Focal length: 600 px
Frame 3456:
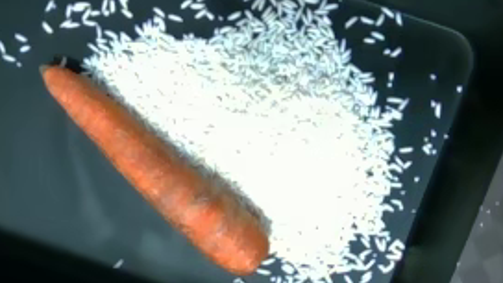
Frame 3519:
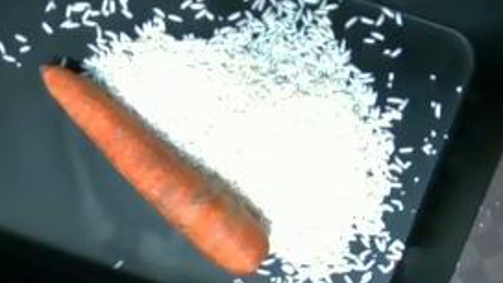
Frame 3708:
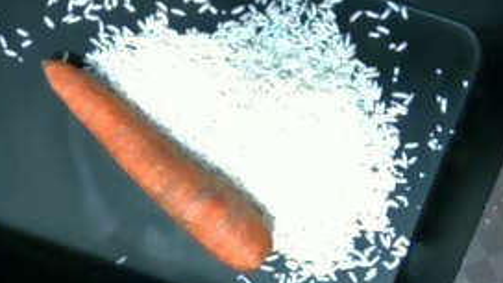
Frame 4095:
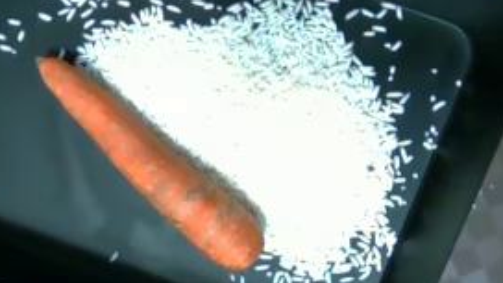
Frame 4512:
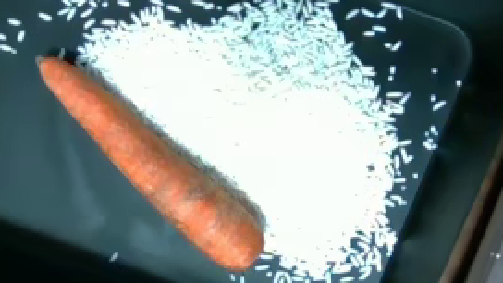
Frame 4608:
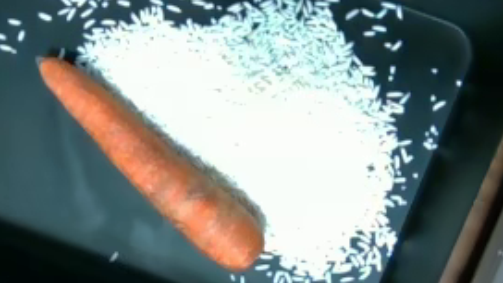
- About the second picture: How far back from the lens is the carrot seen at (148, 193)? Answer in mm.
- 272 mm
